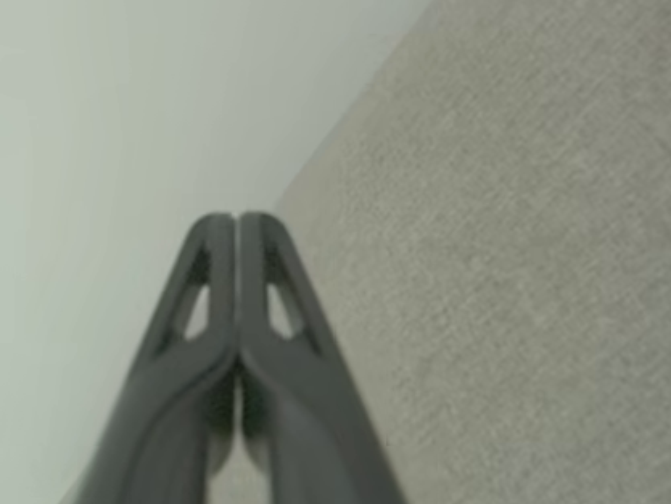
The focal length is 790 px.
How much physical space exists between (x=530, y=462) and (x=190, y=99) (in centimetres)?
48.7

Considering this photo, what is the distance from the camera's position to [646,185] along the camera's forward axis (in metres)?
0.228

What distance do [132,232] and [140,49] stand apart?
0.183 m

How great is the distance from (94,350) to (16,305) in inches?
3.71

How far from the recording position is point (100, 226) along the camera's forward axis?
0.708 meters

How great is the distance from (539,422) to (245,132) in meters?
0.482

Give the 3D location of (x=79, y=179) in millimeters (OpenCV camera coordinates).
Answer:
(-227, -64, 676)

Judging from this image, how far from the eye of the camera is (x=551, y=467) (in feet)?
0.719

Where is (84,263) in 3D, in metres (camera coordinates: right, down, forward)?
(-0.239, 0.011, 0.732)

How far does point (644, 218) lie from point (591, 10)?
94 mm

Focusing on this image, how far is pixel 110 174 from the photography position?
0.675 meters

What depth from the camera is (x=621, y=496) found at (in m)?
0.200

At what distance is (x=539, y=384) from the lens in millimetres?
232

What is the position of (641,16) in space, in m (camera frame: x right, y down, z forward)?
(0.095, -0.074, 0.257)

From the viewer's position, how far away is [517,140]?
0.936ft

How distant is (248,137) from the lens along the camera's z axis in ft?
2.192

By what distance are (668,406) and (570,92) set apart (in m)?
0.115

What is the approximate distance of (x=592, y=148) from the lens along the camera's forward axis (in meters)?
0.251
